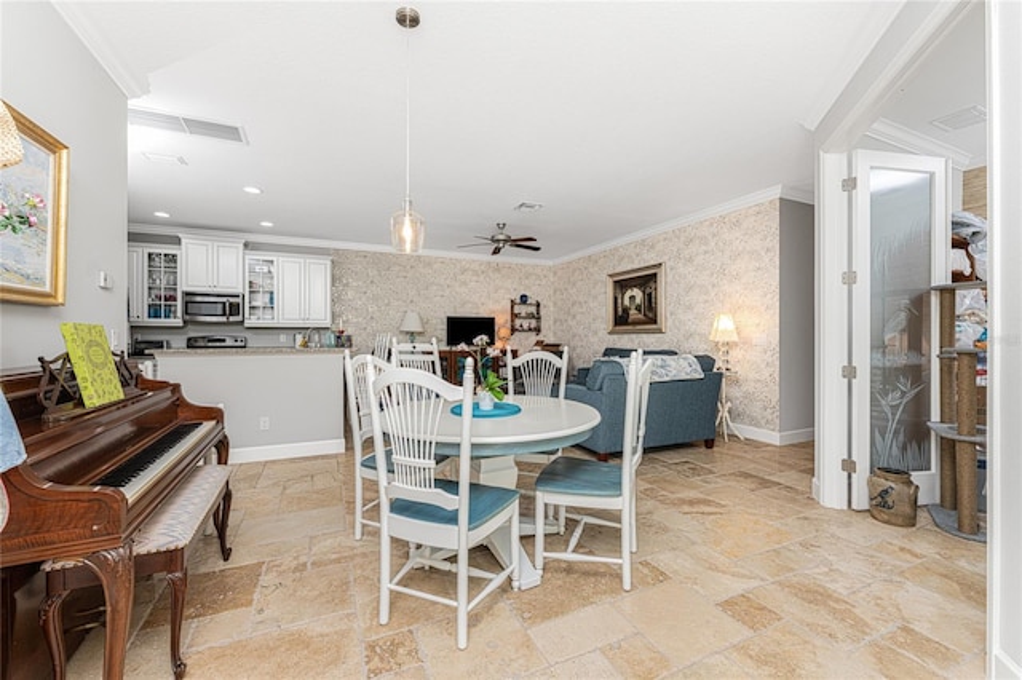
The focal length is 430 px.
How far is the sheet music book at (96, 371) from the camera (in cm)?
163.8
